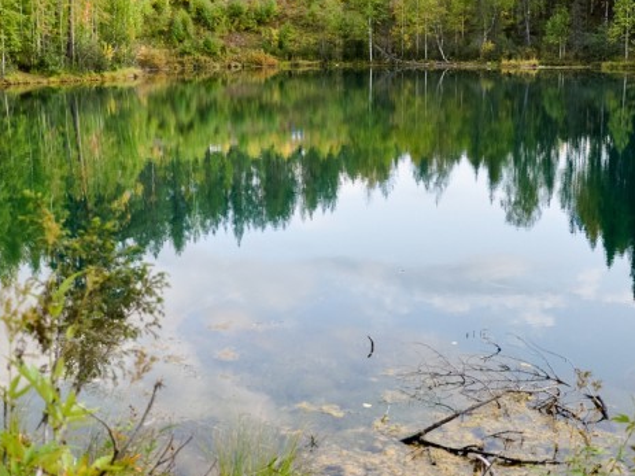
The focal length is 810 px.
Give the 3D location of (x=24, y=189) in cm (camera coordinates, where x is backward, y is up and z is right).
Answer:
(-1658, 98, -601)

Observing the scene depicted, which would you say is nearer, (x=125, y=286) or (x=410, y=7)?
(x=125, y=286)

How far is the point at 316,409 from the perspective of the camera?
703 centimetres

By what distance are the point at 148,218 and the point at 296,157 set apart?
934 centimetres

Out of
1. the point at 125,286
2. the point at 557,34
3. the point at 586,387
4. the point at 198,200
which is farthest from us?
the point at 557,34

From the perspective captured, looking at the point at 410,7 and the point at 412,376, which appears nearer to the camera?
the point at 412,376

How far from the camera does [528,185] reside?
20.1 meters

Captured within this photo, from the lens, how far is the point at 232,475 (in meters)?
5.21

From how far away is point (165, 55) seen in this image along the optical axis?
6752cm

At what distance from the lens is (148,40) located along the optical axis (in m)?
69.1

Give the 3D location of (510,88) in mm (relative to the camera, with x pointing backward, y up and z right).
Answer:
(-46802, 8550, 11054)

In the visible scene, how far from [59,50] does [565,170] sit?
35931mm

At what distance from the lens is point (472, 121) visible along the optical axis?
32.6 metres

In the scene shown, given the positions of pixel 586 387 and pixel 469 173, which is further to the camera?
pixel 469 173

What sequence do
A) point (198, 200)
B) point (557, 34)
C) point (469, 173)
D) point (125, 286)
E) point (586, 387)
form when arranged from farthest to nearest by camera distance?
point (557, 34), point (469, 173), point (198, 200), point (125, 286), point (586, 387)

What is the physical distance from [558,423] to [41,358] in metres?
4.50

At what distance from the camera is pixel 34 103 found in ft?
113

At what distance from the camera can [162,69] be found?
217ft

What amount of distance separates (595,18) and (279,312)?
6599cm

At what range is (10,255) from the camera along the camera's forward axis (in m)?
11.4

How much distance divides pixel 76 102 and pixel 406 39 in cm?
4353

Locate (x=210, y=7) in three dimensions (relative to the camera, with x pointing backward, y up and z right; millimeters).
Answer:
(-74859, 21177, -9846)

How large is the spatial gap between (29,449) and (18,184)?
53.4ft
